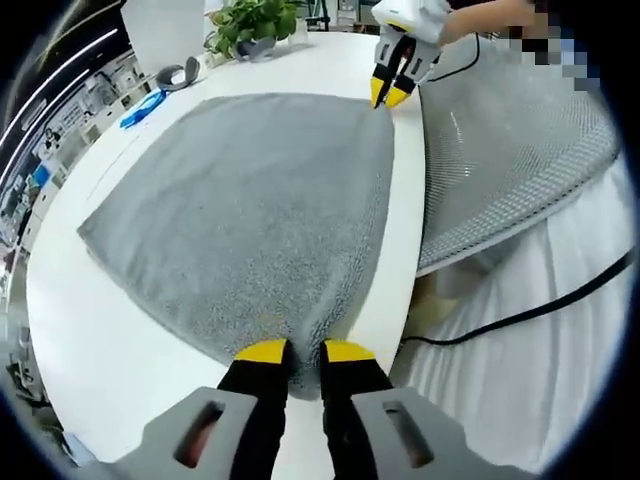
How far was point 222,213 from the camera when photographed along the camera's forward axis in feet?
0.571

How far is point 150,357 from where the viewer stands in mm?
117

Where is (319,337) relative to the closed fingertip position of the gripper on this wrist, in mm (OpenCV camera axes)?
(7, 6, -7)

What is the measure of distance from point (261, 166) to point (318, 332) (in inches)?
6.37

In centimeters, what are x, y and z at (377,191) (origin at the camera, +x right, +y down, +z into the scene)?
(5.7, -4.5, 17.4)

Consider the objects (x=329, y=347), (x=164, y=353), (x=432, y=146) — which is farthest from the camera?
(x=432, y=146)

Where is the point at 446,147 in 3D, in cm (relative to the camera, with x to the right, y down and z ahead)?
(14.8, -10.6, 18.1)

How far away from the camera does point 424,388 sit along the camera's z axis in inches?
5.83

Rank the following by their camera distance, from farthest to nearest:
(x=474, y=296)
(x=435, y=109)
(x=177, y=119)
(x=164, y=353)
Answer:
1. (x=177, y=119)
2. (x=435, y=109)
3. (x=474, y=296)
4. (x=164, y=353)

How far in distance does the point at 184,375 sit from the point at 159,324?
4.7cm

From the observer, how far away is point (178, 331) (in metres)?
0.127

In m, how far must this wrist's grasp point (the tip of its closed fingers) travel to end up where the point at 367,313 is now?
0.039

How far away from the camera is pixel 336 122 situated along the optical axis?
9.09 inches

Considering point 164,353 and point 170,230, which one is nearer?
point 164,353

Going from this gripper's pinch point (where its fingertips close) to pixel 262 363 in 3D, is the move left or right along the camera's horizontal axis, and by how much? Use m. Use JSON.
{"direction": "left", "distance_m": 0.019}

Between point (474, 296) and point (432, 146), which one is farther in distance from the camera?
point (432, 146)

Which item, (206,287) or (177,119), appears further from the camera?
(177,119)

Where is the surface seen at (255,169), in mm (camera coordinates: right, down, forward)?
(-56, -73, 197)

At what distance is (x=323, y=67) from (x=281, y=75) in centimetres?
10.7

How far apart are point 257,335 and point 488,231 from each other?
0.530 feet

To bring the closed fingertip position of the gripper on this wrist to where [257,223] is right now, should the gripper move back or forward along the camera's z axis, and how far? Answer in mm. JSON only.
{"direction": "forward", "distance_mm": 41}

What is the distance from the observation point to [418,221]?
0.157 metres

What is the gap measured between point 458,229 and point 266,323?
14.9cm

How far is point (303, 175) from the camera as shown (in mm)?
187

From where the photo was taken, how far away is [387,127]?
0.736ft

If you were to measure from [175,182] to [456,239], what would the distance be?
284 mm

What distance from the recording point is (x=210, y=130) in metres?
0.254
